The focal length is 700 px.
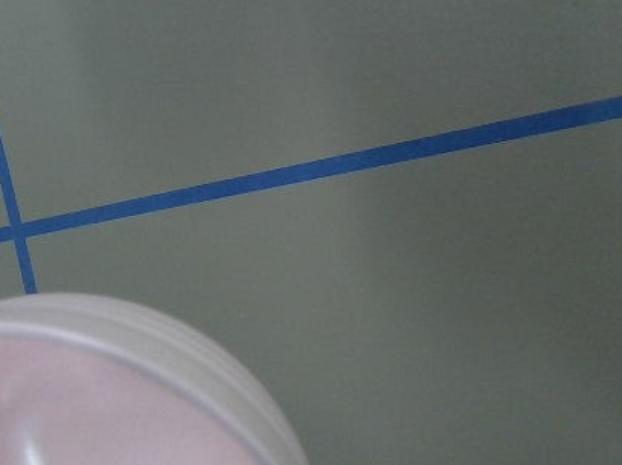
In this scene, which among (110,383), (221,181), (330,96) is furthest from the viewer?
(221,181)

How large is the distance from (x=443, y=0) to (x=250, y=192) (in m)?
0.146

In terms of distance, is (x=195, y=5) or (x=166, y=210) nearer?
(x=195, y=5)

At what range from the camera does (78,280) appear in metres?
0.449

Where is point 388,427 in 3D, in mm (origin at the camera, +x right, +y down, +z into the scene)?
(42, 107, 398)

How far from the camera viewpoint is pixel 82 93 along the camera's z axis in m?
0.424

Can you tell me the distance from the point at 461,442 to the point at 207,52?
0.836ft

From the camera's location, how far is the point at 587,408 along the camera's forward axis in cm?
36.3

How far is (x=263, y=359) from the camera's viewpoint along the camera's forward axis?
41.6cm

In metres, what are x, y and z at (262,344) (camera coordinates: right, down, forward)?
(-0.029, 0.065, 0.414)

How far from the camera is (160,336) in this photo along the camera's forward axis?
172 millimetres

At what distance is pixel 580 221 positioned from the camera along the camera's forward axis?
1.143 feet

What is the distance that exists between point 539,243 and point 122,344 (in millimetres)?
251

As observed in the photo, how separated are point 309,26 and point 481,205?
0.130 m

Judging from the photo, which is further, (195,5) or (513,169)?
(195,5)

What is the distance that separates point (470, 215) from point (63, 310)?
245mm

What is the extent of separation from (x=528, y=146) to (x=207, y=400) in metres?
0.244

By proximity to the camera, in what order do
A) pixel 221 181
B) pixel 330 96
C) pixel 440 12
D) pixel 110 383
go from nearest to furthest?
pixel 110 383 → pixel 440 12 → pixel 330 96 → pixel 221 181

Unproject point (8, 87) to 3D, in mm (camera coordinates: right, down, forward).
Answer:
(-198, -95, 441)

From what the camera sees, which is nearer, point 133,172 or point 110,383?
point 110,383

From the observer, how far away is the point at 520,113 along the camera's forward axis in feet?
1.141

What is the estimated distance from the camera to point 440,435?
0.390m

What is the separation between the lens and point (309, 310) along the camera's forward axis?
0.401 m
